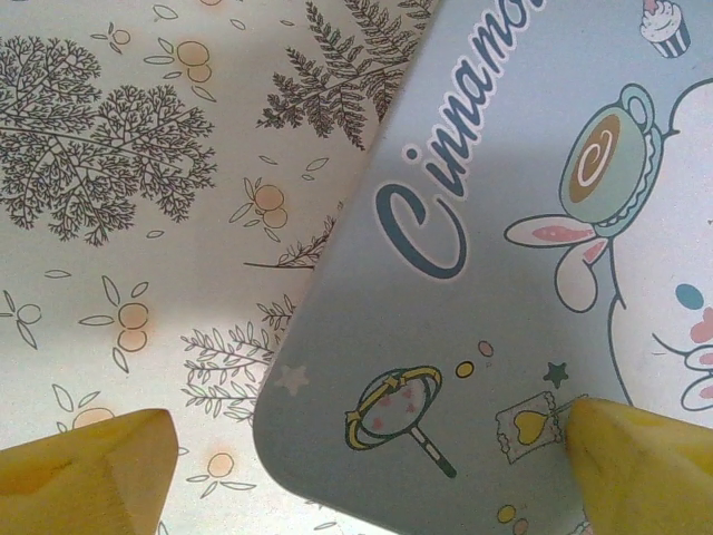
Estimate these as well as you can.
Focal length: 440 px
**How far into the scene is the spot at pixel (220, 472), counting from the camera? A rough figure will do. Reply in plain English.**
Roughly 15 cm from the viewpoint.

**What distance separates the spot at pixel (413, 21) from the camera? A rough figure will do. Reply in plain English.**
Depth: 18 cm.

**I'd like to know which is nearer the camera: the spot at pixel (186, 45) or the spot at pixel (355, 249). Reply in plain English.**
The spot at pixel (355, 249).

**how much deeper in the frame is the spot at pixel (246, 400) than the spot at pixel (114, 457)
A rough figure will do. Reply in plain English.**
The spot at pixel (246, 400) is farther by 8 cm.

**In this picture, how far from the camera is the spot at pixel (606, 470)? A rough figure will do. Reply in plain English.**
I'd say 8 cm.

